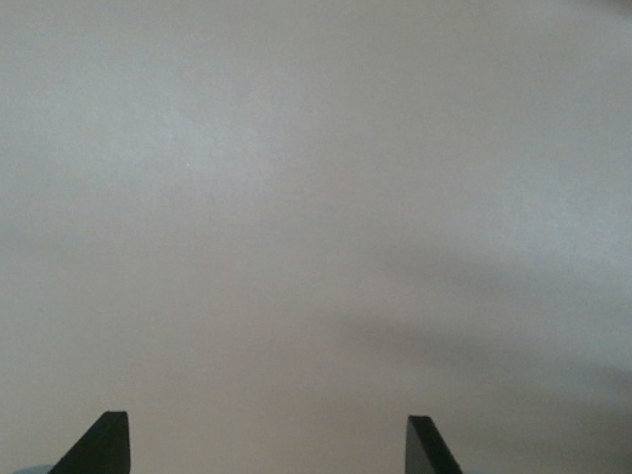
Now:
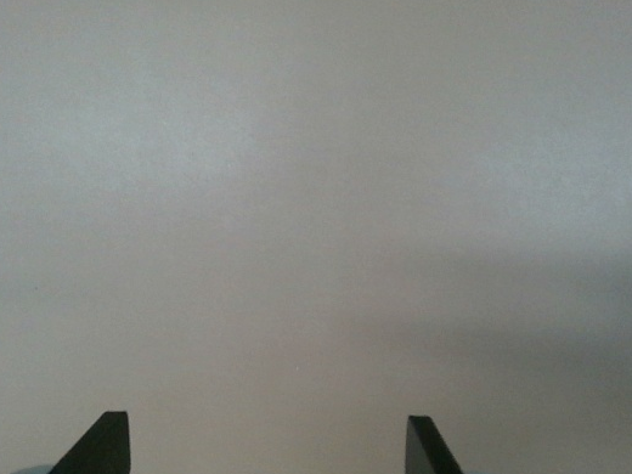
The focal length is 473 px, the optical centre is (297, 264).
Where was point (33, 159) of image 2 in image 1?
[54, 186]
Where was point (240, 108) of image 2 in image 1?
[266, 160]
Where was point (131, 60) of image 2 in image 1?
[164, 100]
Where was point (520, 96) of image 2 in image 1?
[544, 181]
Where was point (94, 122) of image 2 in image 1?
[119, 156]
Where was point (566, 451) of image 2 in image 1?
out of view
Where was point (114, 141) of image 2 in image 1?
[137, 178]
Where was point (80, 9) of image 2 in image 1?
[119, 44]
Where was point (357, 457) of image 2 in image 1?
out of view
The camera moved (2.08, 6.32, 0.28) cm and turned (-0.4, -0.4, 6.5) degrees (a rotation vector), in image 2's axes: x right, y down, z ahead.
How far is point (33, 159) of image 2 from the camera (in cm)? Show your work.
Match in image 1: (54, 186)
Lens distortion: small
Corrected for the turn = (54, 186) rotated by (0.4, 0.4, -6.5) degrees = (50, 211)
Parallax in y = 211 - 159 = 52 px
Pixels from centre = 211 - 264 = -53 px
Depth = (focal length * move down - pixels from centre * move ahead) / parallax = (473 * 6.32 - (-53) * 0.28) / 52 = (2989.36 - (-14.84)) / 52 = 3004.2 / 52 = 57.8 cm
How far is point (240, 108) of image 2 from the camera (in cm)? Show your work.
Match in image 1: (266, 160)
Lens distortion: small
Corrected for the turn = (266, 160) rotated by (0.4, 0.4, -6.5) degrees = (257, 161)
Parallax in y = 161 - 108 = 53 px
Pixels from centre = 161 - 264 = -103 px
Depth = (focal length * move down - pixels from centre * move ahead) / parallax = (473 * 6.32 - (-103) * 0.28) / 53 = (2989.36 - (-28.84)) / 53 = 3018.2 / 53 = 56.9 cm
